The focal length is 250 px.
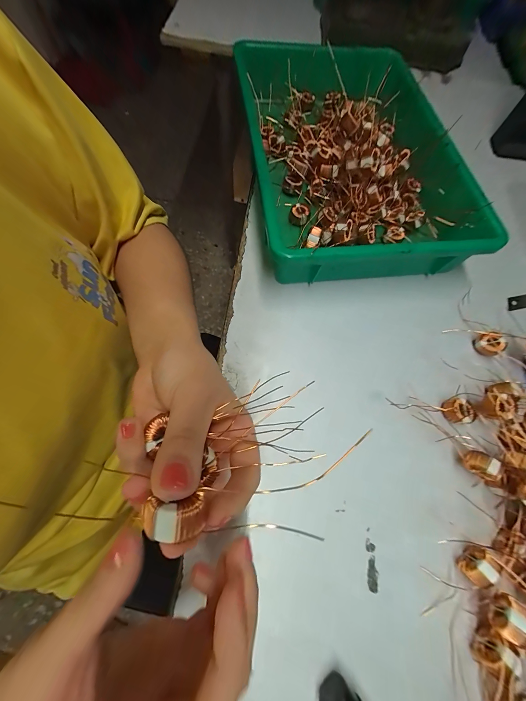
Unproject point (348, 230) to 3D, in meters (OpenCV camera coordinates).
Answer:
(0.091, -0.128, 0.267)

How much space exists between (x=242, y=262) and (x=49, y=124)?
18.0cm

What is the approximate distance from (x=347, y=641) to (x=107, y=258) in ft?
1.230

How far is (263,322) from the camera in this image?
10.52 inches

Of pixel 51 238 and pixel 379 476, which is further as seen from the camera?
pixel 379 476

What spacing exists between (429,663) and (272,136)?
54.3 cm

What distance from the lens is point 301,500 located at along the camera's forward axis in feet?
0.680

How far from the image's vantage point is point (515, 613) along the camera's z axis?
0.169 meters

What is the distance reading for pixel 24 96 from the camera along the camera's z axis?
15.9 centimetres

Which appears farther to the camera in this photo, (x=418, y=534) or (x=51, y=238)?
(x=418, y=534)

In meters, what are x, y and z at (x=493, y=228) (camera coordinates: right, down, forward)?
(0.229, -0.122, 0.249)

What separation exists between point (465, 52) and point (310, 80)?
0.352 m

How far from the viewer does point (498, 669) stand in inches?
6.57

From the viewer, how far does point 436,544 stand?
0.206m

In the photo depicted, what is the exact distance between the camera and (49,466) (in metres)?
0.189

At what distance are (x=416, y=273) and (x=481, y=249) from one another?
0.062 m

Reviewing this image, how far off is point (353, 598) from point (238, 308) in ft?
0.872

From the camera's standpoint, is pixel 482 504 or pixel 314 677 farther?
pixel 482 504

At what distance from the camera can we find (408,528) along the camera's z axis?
0.211 meters

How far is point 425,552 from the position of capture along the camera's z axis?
0.668 ft

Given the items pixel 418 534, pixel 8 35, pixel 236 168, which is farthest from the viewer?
pixel 236 168

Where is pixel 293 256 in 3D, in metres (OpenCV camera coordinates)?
(0.027, -0.084, 0.224)

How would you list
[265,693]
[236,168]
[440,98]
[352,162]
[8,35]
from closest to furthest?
[8,35] < [265,693] < [352,162] < [440,98] < [236,168]
